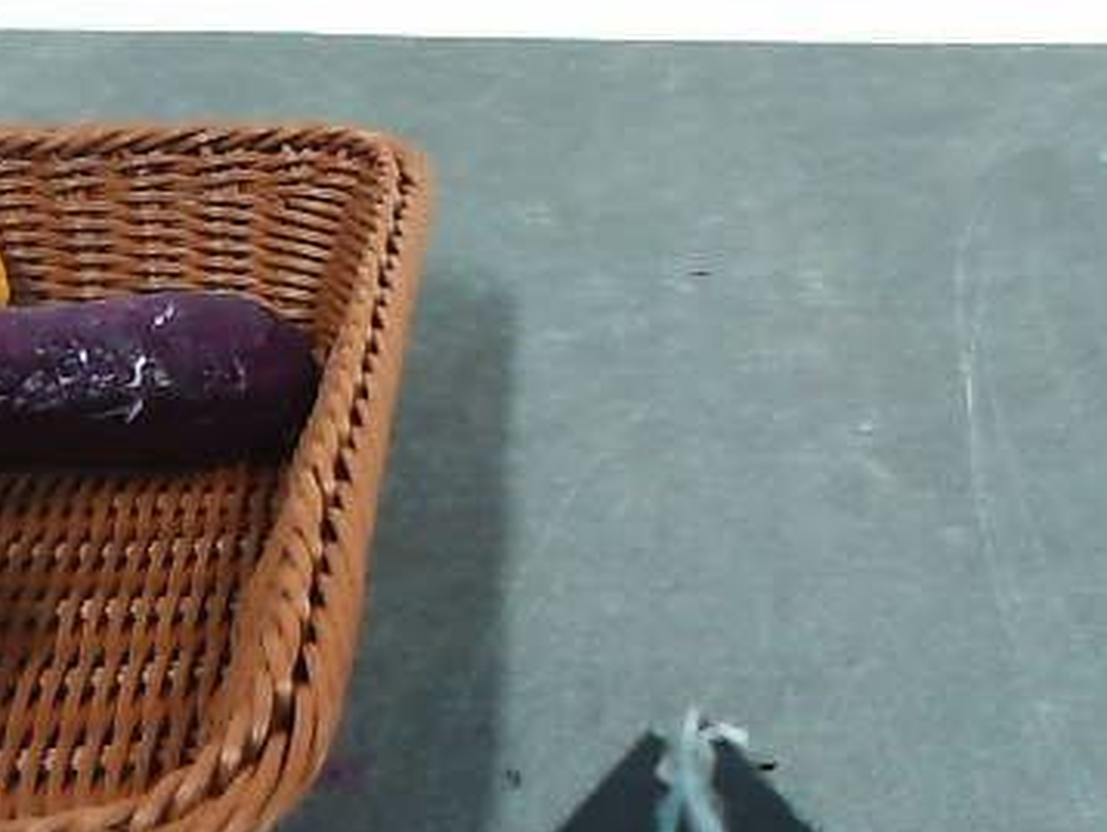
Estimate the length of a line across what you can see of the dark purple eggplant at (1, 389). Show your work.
True size: about 3.5 cm
Opposite edges: (0, 309), (2, 464)
Apparent size = sqrt((2 - 0)^2 + (464 - 309)^2) = 155 px
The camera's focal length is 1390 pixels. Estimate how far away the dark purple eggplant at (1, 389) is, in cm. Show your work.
Depth = focal length * true size / apparent size = 1390 * 3.5 / 155 = 31.4 cm
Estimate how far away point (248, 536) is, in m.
0.34
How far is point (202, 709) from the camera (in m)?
0.29
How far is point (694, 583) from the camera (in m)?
0.34
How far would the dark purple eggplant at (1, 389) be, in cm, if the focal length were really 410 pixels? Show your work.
Depth = focal length * true size / apparent size = 410 * 3.5 / 155 = 9.3 cm
